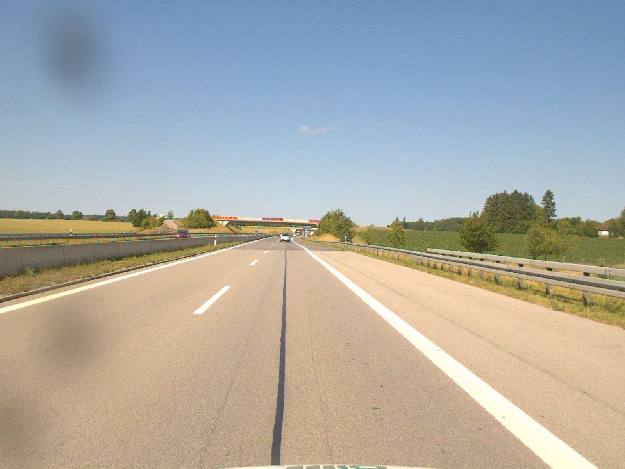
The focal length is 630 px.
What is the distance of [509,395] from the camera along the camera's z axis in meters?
6.07

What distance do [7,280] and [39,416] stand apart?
12457 mm

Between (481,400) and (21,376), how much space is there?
467cm

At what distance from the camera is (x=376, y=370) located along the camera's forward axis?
7.10 m

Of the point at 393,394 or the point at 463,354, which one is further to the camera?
the point at 463,354

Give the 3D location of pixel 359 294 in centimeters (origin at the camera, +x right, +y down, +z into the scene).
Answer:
(117, 142, 1560)

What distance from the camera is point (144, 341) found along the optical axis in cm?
867

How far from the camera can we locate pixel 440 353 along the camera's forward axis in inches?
326

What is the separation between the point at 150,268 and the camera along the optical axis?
2488 cm

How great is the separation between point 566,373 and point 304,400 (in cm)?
318

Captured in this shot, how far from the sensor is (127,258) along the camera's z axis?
95.3 ft

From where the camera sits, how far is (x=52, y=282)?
1735cm

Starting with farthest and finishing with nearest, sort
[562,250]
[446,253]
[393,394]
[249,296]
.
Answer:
[562,250]
[446,253]
[249,296]
[393,394]

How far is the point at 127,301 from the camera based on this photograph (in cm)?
1345

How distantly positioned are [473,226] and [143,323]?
71.1 meters

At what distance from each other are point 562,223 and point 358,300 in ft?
227

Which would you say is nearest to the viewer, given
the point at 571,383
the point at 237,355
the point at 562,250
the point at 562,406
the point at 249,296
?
the point at 562,406

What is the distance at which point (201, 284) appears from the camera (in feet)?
59.7

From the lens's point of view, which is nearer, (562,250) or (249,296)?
(249,296)

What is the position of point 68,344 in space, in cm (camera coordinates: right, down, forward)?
(-325, 140, 835)

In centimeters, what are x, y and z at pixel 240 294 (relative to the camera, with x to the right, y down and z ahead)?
(-178, 140, 1559)

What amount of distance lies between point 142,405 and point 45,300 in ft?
29.7
